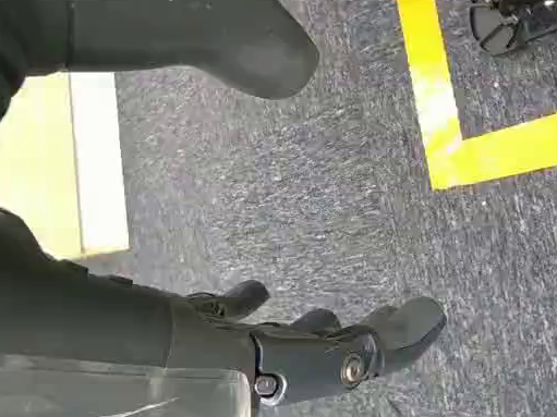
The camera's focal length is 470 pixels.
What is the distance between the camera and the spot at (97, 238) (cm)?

The spot at (97, 238) sits about 151.2 centimetres away.

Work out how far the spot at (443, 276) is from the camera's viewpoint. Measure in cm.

It's about 66.5 centimetres away.

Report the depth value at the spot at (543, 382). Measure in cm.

56.7 centimetres or so.

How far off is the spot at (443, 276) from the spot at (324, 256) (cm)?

Straight line: 23.7 centimetres.

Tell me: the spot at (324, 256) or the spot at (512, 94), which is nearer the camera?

The spot at (512, 94) is closer to the camera.

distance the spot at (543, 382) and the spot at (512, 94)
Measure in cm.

36.6 centimetres or so.

